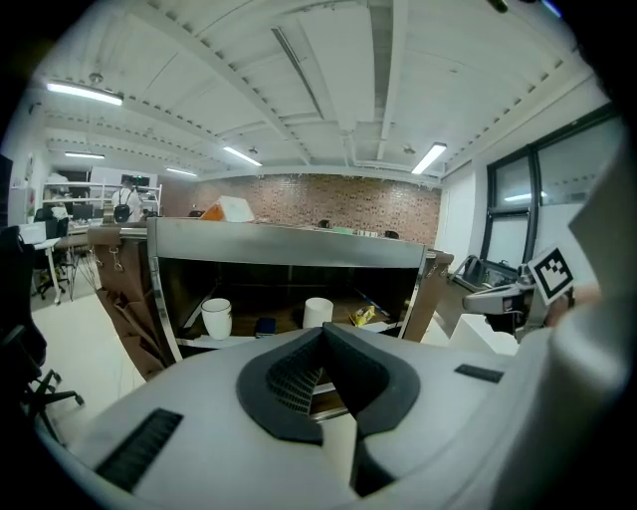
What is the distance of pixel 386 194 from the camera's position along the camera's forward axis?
3.367 m

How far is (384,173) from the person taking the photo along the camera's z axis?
3219 mm

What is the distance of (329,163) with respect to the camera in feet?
11.511

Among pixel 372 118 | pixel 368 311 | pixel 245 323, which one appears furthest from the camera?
pixel 372 118

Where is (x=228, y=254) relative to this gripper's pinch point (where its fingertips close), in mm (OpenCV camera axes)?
(-184, -52, 151)

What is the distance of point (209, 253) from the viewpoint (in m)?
0.249

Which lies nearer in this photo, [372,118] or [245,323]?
[245,323]

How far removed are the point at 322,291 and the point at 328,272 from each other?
0.130 meters

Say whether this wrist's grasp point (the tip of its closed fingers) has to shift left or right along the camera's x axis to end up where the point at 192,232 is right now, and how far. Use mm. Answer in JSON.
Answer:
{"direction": "left", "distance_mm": 248}

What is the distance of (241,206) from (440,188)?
14.614ft

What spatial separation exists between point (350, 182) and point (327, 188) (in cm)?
59.3

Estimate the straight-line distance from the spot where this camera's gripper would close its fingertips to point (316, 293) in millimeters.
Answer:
623

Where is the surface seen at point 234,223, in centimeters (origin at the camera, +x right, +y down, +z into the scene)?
(-16.0, -5.6, 25.4)

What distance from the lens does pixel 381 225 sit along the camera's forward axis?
3.490 meters

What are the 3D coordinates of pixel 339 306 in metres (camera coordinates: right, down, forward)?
(0.081, 0.222, 0.614)

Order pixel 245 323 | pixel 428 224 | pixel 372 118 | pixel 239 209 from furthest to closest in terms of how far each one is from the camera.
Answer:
pixel 428 224 > pixel 372 118 > pixel 245 323 > pixel 239 209

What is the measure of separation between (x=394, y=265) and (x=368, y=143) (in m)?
3.061

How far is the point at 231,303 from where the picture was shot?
0.501m

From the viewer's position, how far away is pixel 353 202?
3.556 metres

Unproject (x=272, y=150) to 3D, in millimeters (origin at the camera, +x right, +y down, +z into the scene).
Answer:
(-1190, -2537, 3179)

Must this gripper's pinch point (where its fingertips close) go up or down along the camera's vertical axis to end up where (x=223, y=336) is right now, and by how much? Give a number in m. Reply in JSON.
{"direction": "down", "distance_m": 0.163}

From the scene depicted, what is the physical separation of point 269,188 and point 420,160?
12.028 ft

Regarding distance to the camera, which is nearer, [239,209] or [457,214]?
[239,209]

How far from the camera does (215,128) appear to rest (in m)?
2.117

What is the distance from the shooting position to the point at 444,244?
280.8 cm

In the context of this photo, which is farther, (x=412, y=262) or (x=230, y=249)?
(x=412, y=262)

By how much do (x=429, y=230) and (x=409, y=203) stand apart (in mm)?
838
